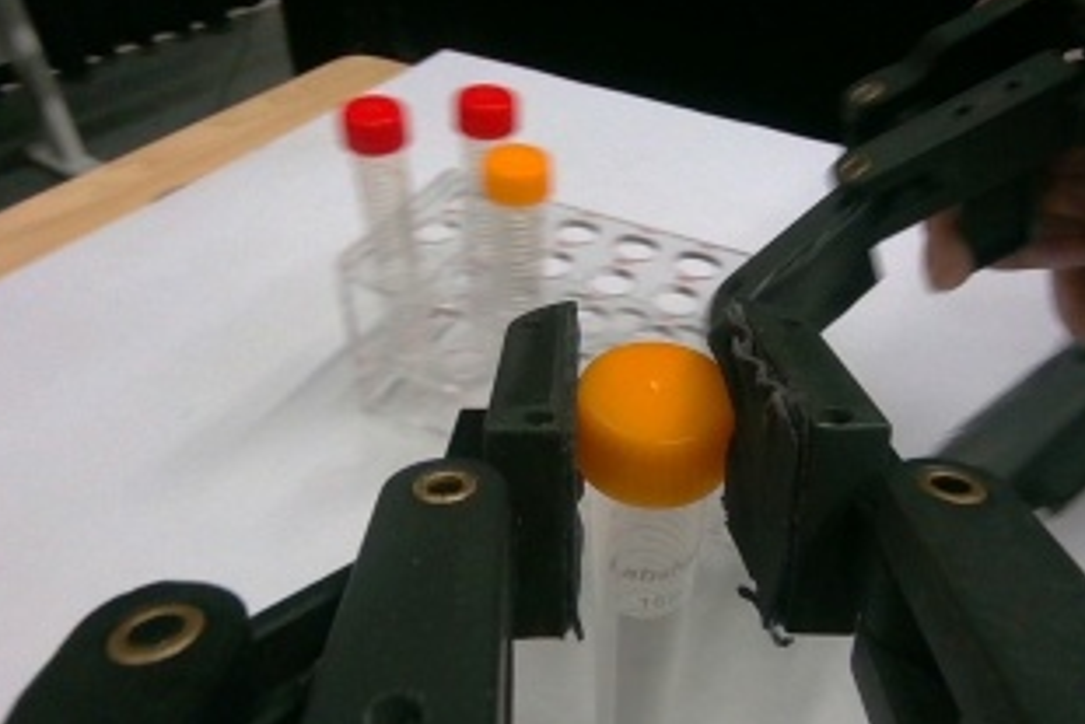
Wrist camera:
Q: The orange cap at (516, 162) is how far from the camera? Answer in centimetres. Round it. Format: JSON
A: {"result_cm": 22}
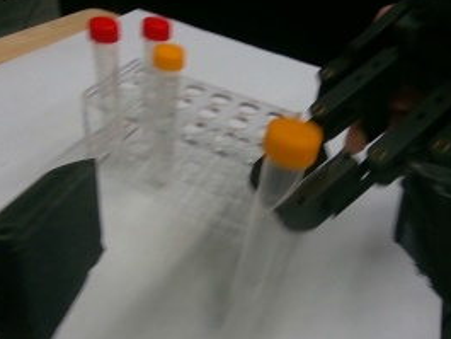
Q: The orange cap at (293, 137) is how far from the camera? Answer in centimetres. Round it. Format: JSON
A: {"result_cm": 14}
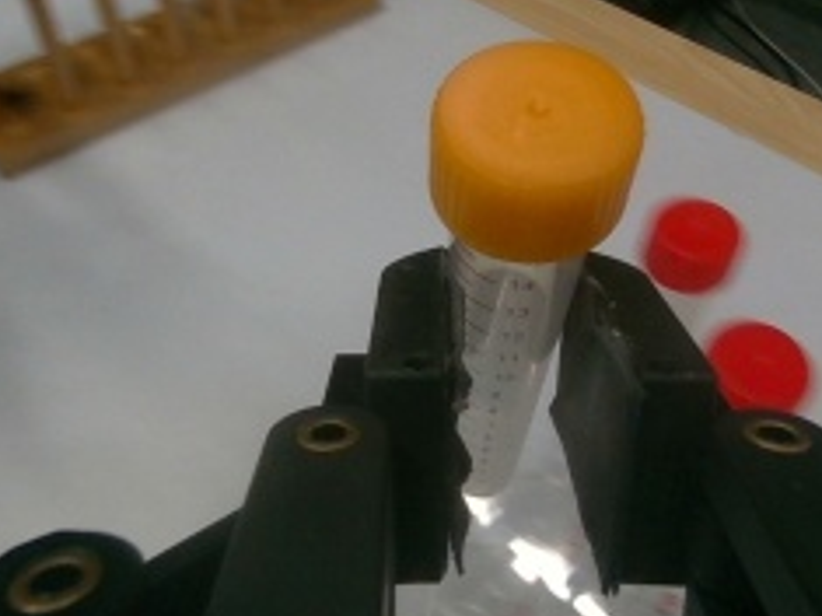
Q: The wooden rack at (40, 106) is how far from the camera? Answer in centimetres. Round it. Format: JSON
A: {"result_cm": 37}
